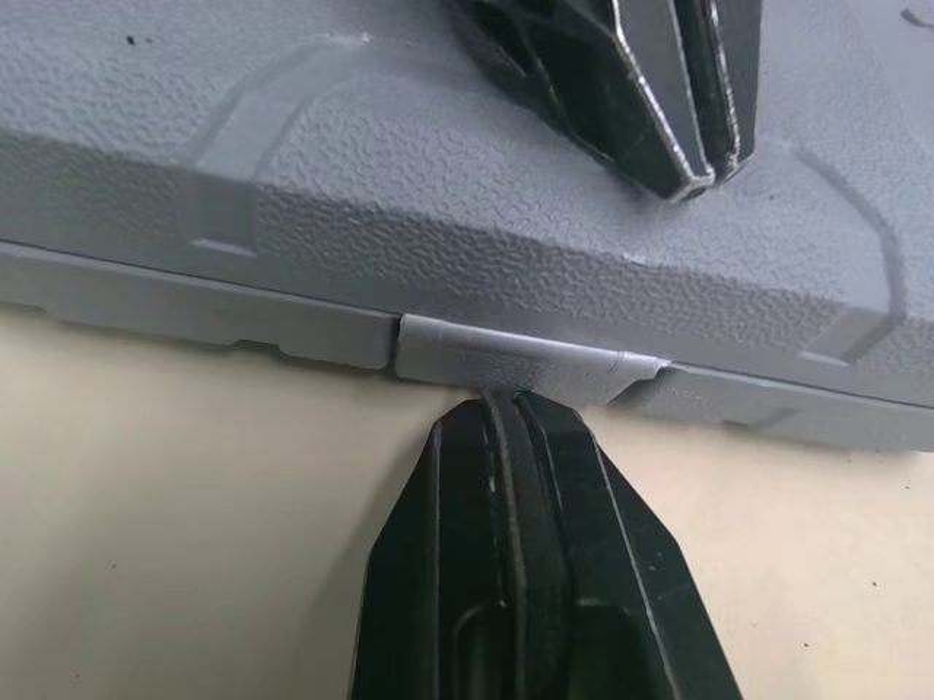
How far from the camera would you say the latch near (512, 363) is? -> 3.4 in
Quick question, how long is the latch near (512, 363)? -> 1.4 in
